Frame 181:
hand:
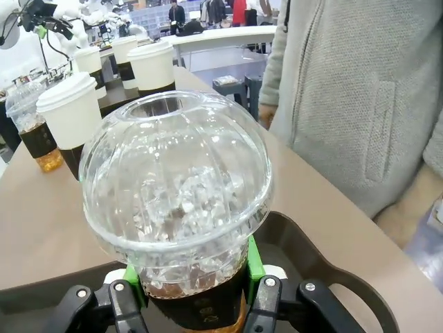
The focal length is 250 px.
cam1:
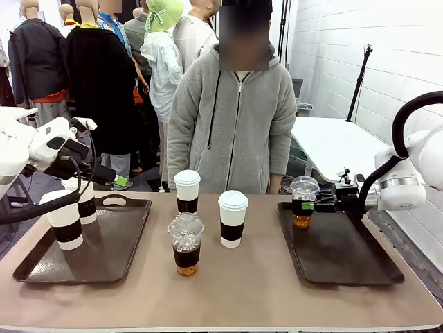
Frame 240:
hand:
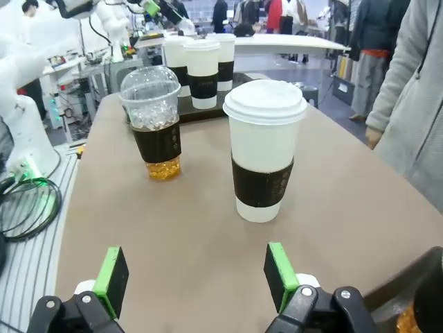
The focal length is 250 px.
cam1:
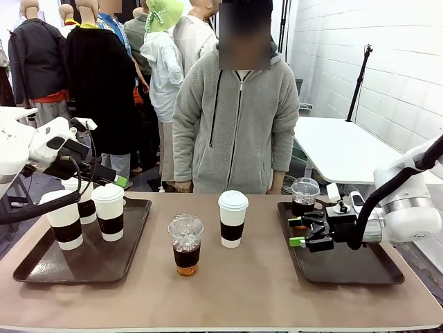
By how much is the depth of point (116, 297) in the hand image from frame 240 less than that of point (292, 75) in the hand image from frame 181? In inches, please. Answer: 11.7 inches
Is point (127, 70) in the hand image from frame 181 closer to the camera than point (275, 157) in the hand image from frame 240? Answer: No
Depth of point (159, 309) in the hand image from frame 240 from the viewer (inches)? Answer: 9.2 inches
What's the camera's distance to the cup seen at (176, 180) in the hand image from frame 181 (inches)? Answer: 3.9 inches
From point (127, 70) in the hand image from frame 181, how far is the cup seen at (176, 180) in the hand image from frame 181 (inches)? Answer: 28.7 inches
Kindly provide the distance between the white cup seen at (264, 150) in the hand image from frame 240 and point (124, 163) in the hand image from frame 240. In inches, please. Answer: 12.0 inches
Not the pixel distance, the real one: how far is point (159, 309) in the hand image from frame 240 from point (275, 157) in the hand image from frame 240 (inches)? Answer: 8.0 inches
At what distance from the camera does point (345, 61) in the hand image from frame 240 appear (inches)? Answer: 114.2 inches
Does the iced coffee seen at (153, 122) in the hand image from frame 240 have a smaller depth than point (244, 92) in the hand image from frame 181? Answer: Yes
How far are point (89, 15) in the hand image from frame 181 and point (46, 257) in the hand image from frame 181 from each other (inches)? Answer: 102.8 inches
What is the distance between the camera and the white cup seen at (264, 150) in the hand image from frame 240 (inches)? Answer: 10.0 inches
